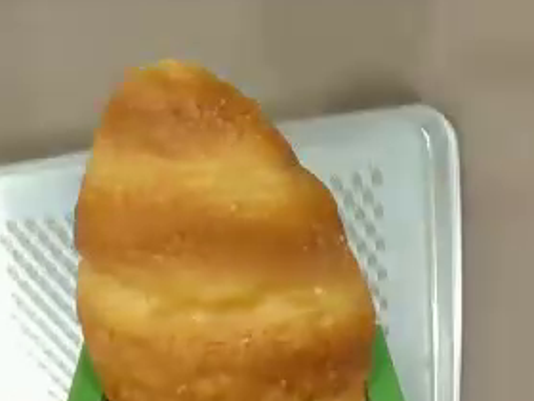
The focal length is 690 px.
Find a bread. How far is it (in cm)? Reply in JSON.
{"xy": [227, 316], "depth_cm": 10.4}
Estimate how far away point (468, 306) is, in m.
0.292
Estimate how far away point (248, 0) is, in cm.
24.9
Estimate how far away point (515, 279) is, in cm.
29.1
